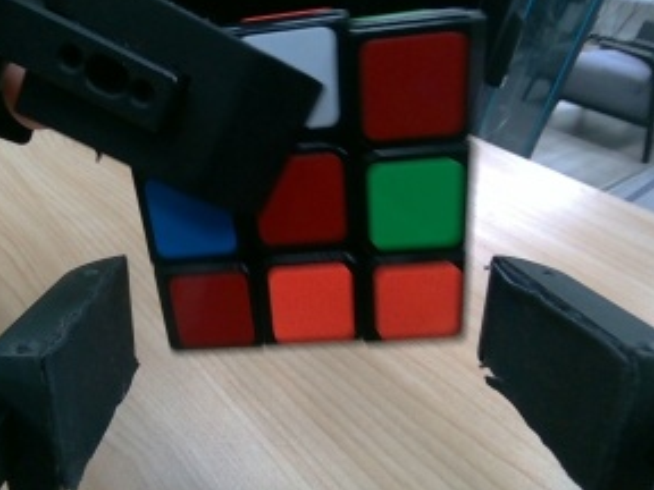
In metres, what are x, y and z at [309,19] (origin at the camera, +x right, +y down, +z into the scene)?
(-0.002, -0.030, 0.066)

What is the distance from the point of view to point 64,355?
3.02 inches

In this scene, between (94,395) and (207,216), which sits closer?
(207,216)

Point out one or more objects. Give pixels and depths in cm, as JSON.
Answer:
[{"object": "cube", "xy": [366, 178], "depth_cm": 6.7}]

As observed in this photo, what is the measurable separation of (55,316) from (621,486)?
3.97 inches

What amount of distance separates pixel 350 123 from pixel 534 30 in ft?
6.007

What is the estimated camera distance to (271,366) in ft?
0.692

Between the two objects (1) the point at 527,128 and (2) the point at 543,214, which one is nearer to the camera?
(2) the point at 543,214

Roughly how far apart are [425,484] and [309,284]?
13.9 centimetres

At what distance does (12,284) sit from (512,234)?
315 millimetres

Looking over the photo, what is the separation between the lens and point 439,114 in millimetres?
65

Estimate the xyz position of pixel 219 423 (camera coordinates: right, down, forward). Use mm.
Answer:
(-41, 67, 181)

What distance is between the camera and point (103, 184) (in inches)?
12.24

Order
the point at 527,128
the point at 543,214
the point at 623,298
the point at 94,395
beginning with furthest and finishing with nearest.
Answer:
the point at 527,128
the point at 543,214
the point at 623,298
the point at 94,395

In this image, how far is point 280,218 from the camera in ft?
0.224

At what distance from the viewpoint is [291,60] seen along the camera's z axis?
6.5 centimetres

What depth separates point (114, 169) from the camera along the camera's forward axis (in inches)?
13.06

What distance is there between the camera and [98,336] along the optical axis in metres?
0.091
